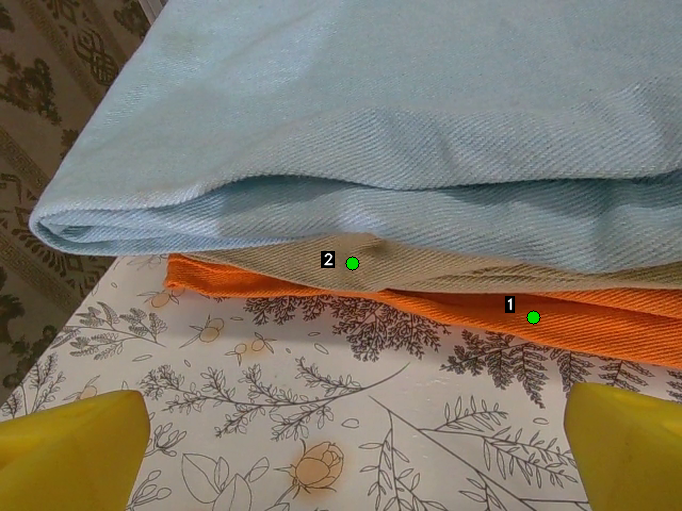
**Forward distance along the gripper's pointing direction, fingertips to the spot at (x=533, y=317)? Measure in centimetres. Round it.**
7cm

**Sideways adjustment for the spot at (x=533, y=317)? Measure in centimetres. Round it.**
7cm to the right

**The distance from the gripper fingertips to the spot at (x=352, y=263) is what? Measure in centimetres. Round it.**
8cm

